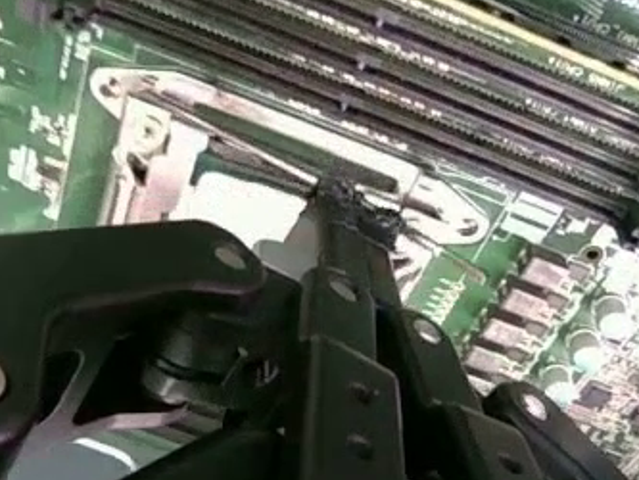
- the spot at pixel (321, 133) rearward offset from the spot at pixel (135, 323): 8.5 centimetres
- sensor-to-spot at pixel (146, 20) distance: 17.0 centimetres
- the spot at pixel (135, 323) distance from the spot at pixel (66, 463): 15.9 centimetres
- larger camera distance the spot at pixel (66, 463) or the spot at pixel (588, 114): the spot at pixel (66, 463)
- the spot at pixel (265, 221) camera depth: 19.0 centimetres
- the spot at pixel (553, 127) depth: 17.5 centimetres
